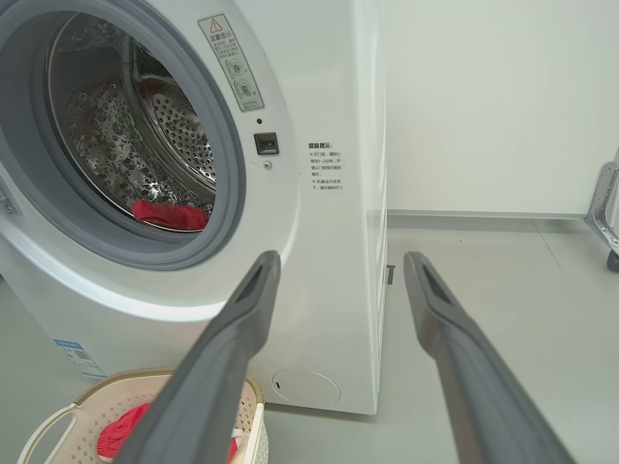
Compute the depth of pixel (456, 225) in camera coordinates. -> Approximately 95.6 cm
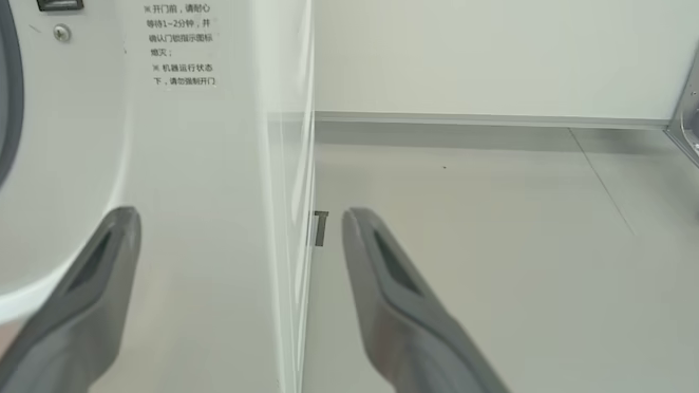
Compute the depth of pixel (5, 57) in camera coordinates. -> Approximately 21.5 cm
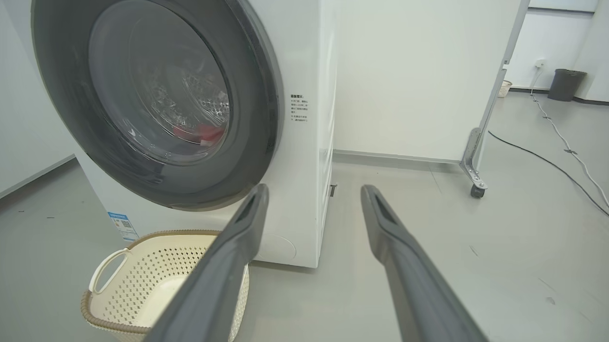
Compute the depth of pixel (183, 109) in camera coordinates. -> Approximately 49.8 cm
